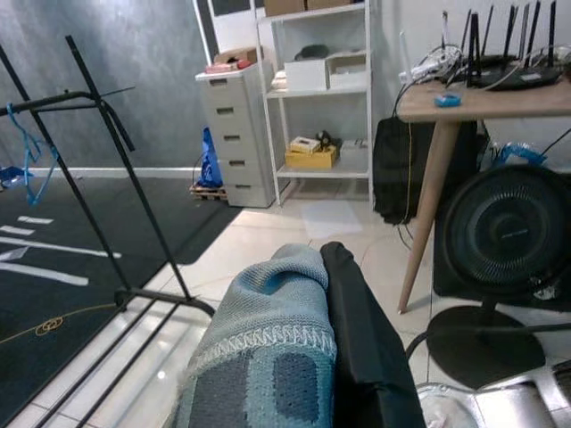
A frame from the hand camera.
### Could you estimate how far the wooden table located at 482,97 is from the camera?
Its depth is about 1027 millimetres.

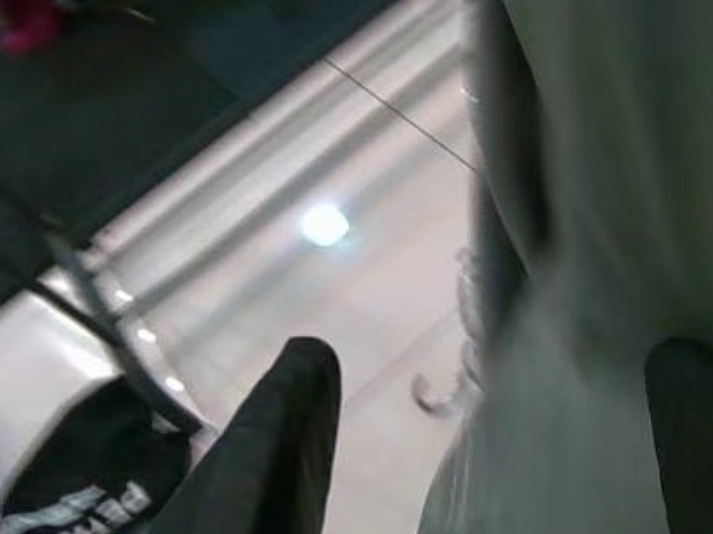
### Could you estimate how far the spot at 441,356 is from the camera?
Its depth is about 908 millimetres.

